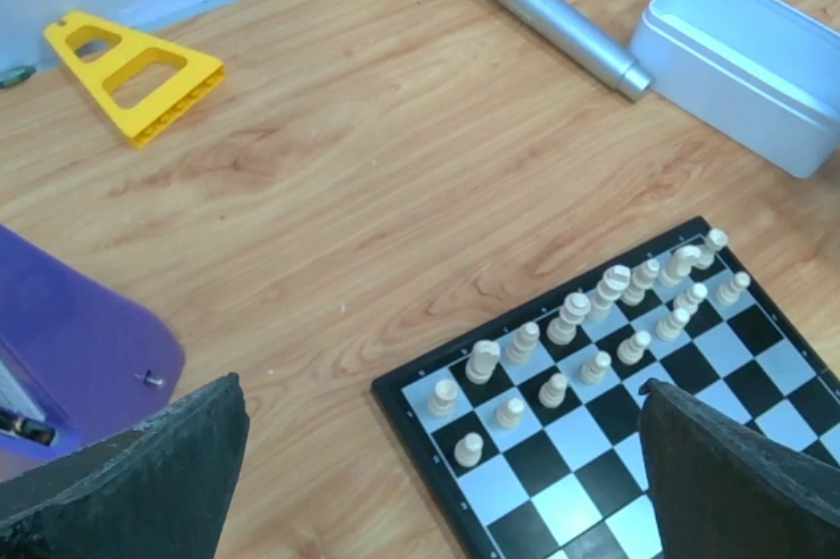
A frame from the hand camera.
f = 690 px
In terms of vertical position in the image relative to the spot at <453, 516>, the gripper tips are further up.
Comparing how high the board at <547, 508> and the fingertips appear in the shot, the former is lower.
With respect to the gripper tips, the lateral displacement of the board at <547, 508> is 0.059 m to the right.
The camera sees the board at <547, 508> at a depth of 0.403 m.
